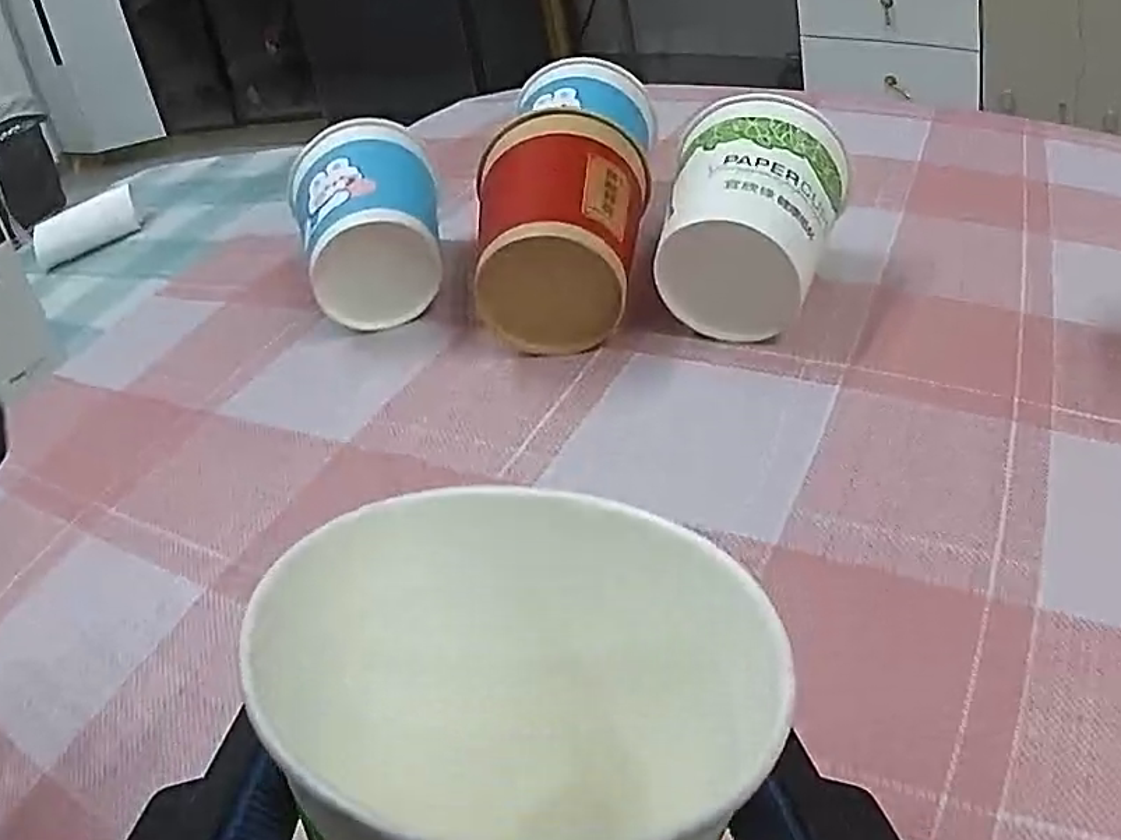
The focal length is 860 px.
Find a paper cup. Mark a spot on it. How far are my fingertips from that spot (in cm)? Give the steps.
Where the fingertips would meet: pixel (515, 738), depth ≈ 12.9 cm
Paper cup: pixel (366, 194), depth ≈ 33.6 cm
Forward = object depth − fingertip depth = 33.6 − 12.9 = 20.7 cm
Right of the fingertips ≈ -6.0 cm
Down from the fingertips ≈ -16.4 cm
Distance = √(forward² + right² + down²) = √(20.7² + (-6.0)² + (-16.4)²) = 27.1 cm
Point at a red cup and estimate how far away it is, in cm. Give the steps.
Position in the image: (559, 182)
Edge pixels: (479, 228), (635, 237)
Span in pixels = √((635 − 479)² + (237 − 228)²) = 156 px
Actual span ≈ 5.8 cm
Distance from the camera = focal length × actual span ÷ span in pixels = 860 × 5.8 ÷ 156 = 32.0 cm
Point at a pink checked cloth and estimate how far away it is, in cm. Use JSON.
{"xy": [1110, 648], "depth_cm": 17.6}
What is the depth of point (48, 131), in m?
1.428
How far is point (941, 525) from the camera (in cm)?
22.0
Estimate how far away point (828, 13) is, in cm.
134.3
